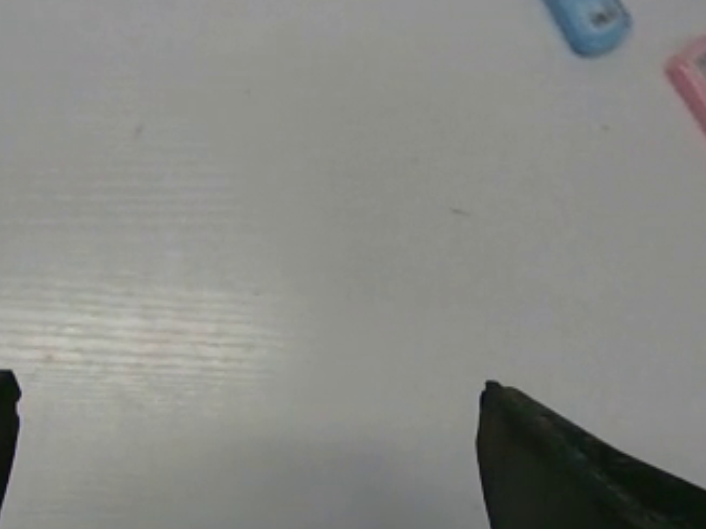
> tcp to the blue pen near (x=590, y=14) along the approach axis, how far
Give it in centimeters. Return JSON.
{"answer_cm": 24.9}
> With respect to the gripper, is the blue pen near (x=590, y=14) located on the left or on the right? Return JSON.
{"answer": "right"}
